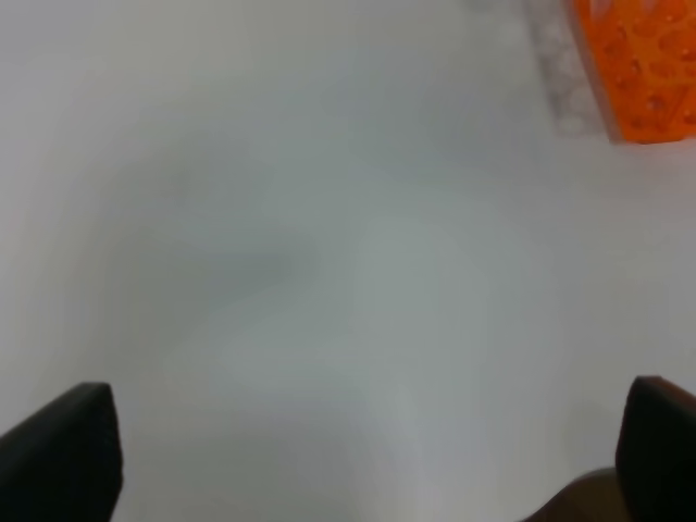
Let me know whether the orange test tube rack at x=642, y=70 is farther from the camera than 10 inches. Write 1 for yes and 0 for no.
1

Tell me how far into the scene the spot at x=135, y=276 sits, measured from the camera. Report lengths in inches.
Approx. 14.2 inches

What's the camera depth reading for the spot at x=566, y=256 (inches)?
Approx. 14.6 inches

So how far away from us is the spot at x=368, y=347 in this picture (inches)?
Approx. 13.4 inches

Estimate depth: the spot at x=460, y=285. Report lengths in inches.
Approx. 14.2 inches

